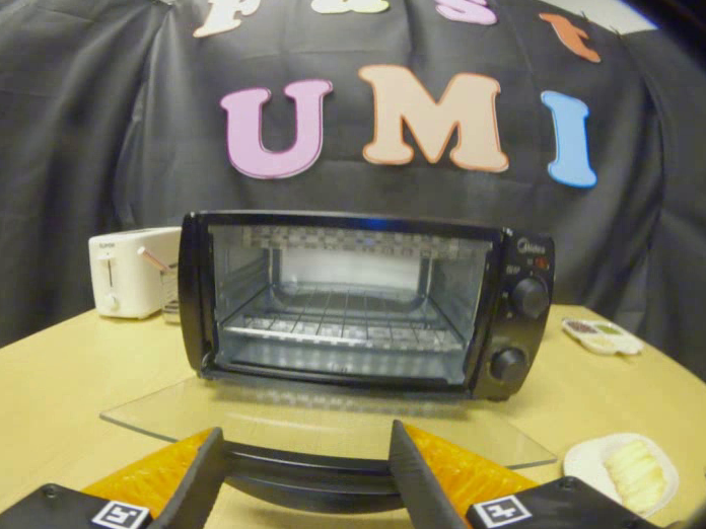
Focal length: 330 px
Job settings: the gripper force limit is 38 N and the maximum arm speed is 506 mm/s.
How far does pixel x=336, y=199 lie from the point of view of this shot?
75.7 centimetres
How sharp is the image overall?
It is slightly soft and grainy, but the main objects are still clear.
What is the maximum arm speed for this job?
The maximum arm speed is 506 mm/s.
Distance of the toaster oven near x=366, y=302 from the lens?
48.8 centimetres
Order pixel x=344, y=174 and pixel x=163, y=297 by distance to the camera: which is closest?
pixel x=163, y=297
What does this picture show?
A two-fingered gripper faces a black toaster oven on a light yellow table, with a white toaster to the left, plates of food to the right, and colourful letters on a dark cloth behind.
